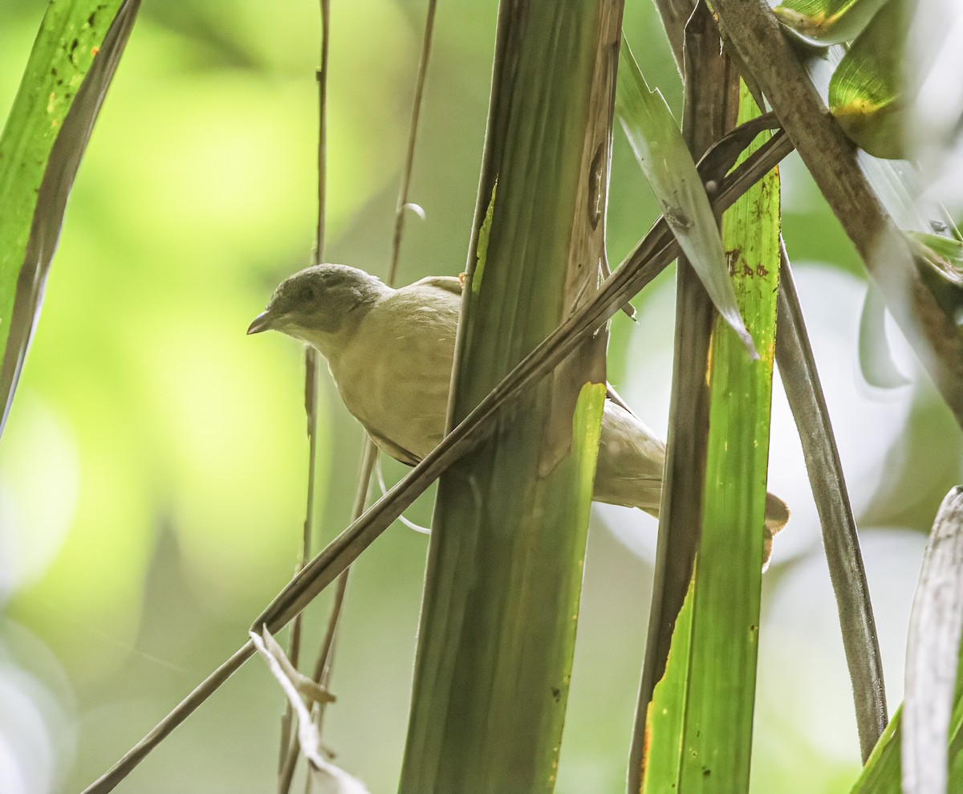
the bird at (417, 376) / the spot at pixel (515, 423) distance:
149 mm.
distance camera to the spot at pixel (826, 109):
238 mm.
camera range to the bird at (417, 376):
399 mm.
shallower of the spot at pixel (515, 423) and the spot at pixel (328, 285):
The spot at pixel (515, 423).
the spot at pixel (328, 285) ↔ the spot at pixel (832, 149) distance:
269 mm.
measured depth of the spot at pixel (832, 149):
236 mm.
